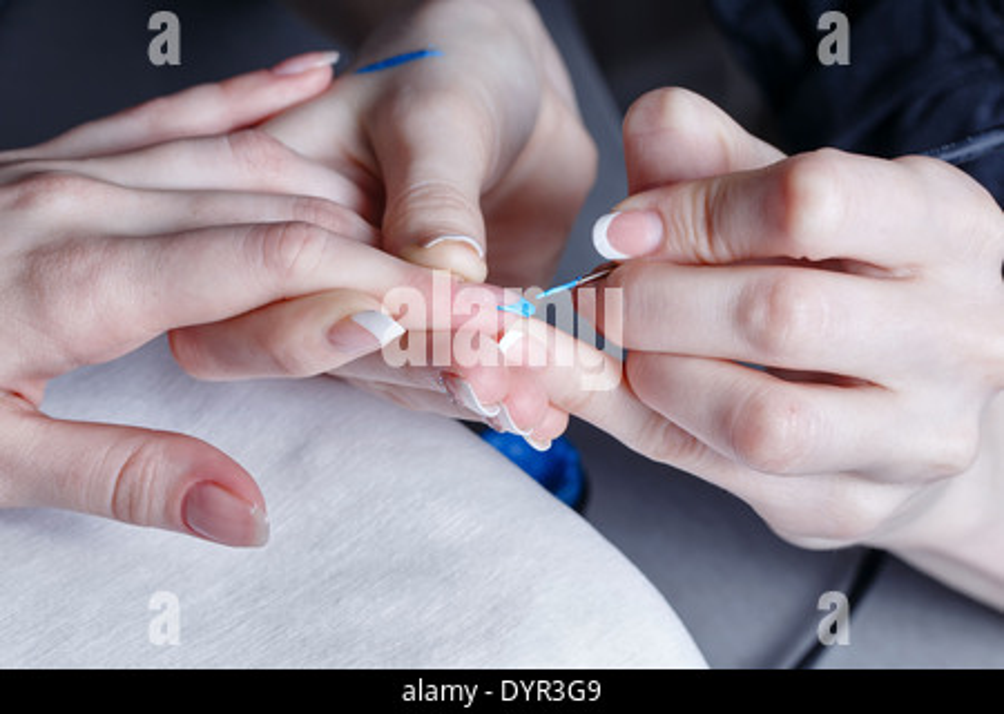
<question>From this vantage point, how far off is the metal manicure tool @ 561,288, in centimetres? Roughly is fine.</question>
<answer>~28 cm</answer>
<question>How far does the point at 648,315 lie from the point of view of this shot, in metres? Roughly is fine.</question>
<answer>~0.26 m</answer>
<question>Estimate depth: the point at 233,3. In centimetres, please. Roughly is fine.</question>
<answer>~42 cm</answer>
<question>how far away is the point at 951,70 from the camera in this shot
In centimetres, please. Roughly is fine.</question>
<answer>~33 cm</answer>
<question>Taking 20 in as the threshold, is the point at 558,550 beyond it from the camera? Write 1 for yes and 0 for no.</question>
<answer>0</answer>
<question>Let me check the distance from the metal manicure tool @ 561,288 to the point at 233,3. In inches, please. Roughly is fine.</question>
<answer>~7 in</answer>
